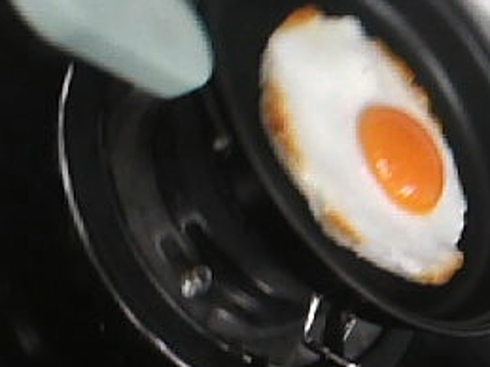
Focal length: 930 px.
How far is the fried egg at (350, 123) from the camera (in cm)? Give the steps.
Physical span ≈ 10.8 cm
Opposite edges: (287, 20), (447, 281)
Span in pixels = √((447 - 287)² + (281 - 20)²) = 306 px
Depth = focal length × physical span / span in pixels = 930 × 10.8 / 306 = 32.8 cm
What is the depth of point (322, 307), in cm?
29.6
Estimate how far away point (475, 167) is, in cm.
38.7
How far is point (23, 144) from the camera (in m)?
0.304
